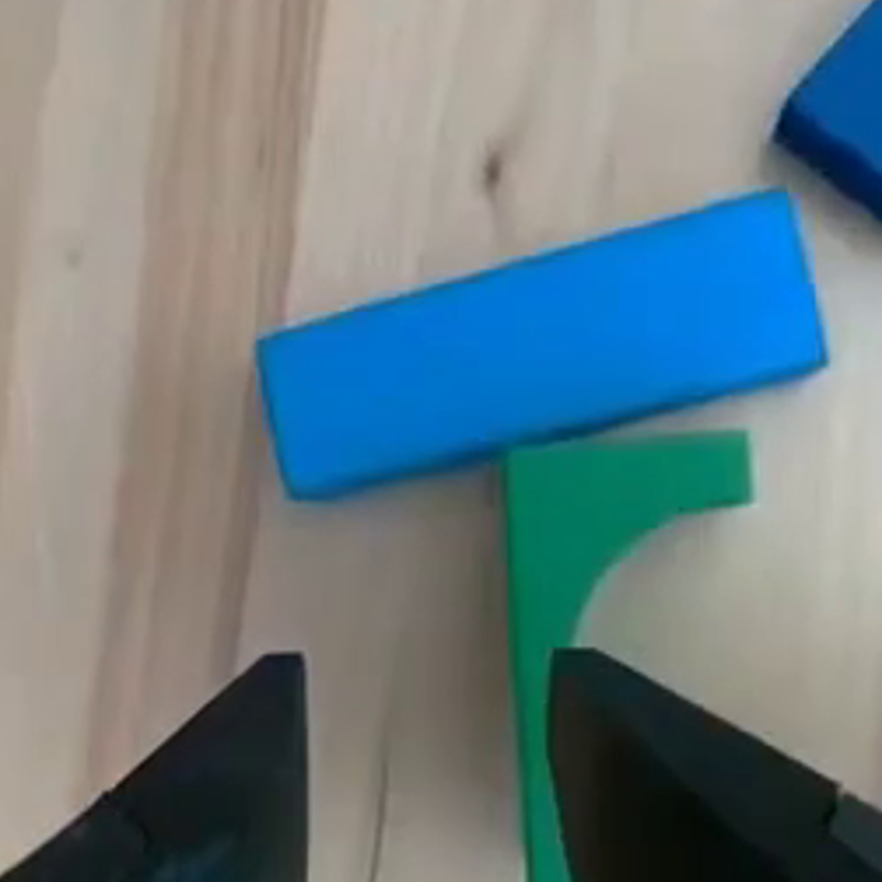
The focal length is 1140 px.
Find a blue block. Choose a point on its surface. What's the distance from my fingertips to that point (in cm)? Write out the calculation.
Where the fingertips would meet: pixel (417, 712), depth ~ 10.9 cm
Blue block: pixel (642, 323), depth ~ 15.0 cm
Forward = object depth - fingertip depth = 15.0 - 10.9 = 4.1 cm
Right of the fingertips ~ 3.4 cm
Down from the fingertips ~ -4.4 cm
Total distance = sqrt(forward**2 + right**2 + down**2) = sqrt(4.1**2 + 3.4**2 + (-4.4)**2) = 6.9 cm
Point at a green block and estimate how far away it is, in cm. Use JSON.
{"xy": [596, 491], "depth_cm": 14.2}
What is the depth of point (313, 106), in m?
0.177
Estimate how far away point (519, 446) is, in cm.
15.8
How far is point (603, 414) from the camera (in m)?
0.151
